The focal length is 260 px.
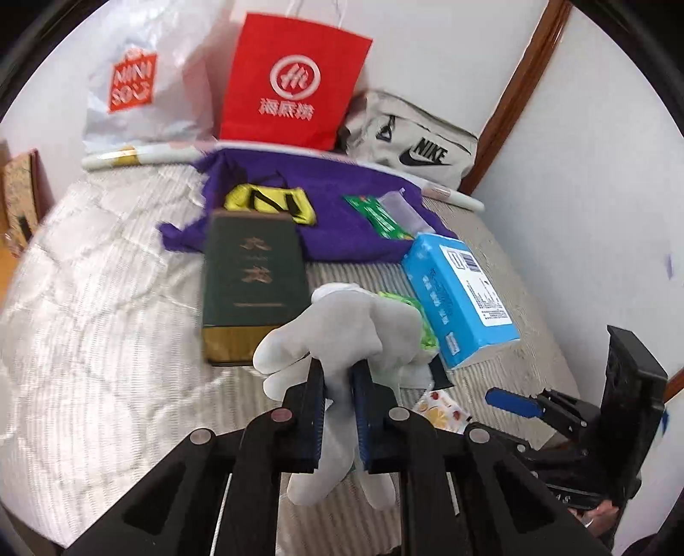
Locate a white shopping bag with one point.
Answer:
(141, 86)

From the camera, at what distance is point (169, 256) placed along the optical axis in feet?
0.765

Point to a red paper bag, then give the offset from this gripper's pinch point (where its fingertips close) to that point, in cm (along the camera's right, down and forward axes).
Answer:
[295, 81], offset (-7.2, -40.6, 20.6)

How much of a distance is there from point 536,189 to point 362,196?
545mm

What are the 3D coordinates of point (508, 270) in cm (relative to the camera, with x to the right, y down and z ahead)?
(37.1, -5.7, 48.4)

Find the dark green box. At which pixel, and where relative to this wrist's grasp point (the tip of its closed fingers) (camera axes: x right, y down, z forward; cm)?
(252, 278), offset (-5.8, -4.7, 4.3)

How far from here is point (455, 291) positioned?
0.834 feet

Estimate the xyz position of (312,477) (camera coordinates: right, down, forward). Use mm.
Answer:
(-12, 86, 103)

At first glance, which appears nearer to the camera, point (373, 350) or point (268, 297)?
point (373, 350)

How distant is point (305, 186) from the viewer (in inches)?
15.04

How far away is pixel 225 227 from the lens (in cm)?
19.6

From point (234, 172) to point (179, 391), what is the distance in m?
0.312

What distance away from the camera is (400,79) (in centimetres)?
45.8

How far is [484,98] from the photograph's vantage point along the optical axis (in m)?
0.513

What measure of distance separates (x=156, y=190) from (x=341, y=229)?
27.4 centimetres

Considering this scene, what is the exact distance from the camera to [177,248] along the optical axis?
236 millimetres

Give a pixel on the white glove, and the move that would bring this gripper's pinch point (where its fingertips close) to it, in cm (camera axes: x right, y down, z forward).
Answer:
(346, 329), offset (0.4, -2.1, -2.5)

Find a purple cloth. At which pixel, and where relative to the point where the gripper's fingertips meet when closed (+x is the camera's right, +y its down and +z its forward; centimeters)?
(342, 201), offset (0.8, -18.0, 25.2)

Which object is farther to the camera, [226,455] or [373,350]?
[373,350]

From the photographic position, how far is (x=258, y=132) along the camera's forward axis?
0.402 metres

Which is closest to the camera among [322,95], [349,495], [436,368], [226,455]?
[226,455]

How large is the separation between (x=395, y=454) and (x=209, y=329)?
12.8 cm
